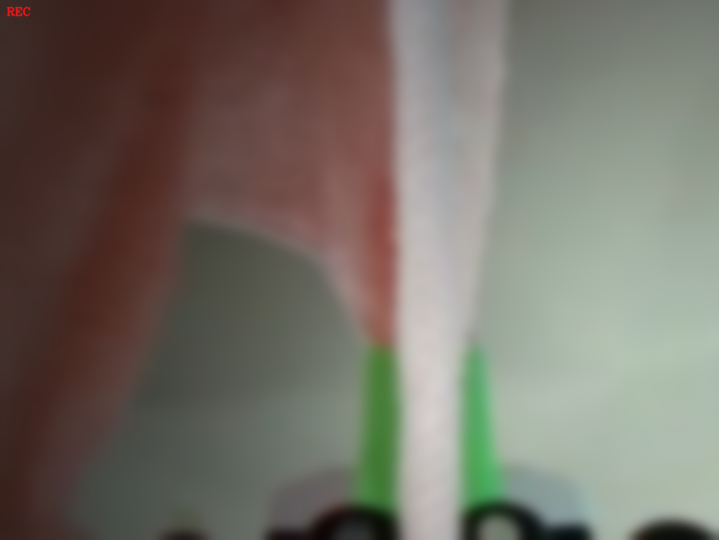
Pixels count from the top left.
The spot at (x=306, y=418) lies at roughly 21.7 in from the camera.
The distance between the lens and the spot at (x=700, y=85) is 17.7 in.
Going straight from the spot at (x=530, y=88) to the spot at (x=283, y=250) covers 5.9 in.
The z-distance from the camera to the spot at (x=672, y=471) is 20.0 in.
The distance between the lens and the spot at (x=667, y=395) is 19.6 in.
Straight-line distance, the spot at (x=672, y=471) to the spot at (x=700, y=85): 7.9 in.
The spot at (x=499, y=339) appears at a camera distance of 20.0 in.
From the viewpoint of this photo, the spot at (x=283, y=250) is 20.6 in away.
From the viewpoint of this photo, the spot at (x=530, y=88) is 18.5 in away.
